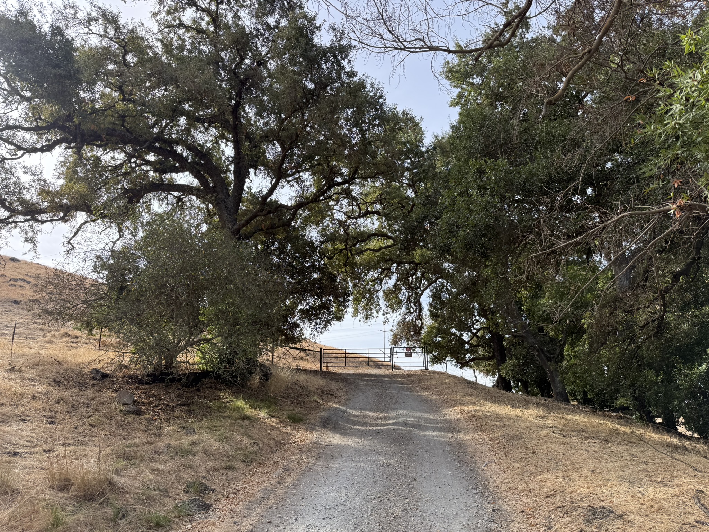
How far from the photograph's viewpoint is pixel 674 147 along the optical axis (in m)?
4.41

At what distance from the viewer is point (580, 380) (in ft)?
49.5

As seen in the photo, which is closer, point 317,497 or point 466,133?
point 317,497

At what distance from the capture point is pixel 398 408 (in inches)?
477

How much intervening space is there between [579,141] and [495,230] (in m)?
2.61

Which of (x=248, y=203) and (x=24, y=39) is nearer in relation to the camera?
(x=24, y=39)

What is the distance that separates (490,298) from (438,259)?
8.37 feet

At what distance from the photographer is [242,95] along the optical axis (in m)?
13.5

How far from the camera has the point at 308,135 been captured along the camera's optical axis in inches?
523

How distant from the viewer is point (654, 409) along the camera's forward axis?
1405 centimetres

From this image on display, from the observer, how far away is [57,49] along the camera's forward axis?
10508 mm

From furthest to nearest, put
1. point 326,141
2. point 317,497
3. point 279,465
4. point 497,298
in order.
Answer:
point 326,141
point 497,298
point 279,465
point 317,497

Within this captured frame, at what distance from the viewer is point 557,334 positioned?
16.3 m

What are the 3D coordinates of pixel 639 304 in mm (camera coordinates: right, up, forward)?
(6518, -891, 9391)

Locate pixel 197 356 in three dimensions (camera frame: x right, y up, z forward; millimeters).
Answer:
(-3883, -2243, 10125)

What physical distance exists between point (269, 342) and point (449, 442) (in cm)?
497

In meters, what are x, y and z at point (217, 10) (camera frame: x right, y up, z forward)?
(-4.64, 8.64, 13.87)

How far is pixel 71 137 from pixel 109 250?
4.74m

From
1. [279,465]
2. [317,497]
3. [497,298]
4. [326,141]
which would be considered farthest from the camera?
[326,141]

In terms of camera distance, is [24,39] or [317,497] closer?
[317,497]

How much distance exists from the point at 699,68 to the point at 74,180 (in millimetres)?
14668

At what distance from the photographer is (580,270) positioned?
29.0 ft

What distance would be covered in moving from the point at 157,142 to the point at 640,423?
17.7 metres
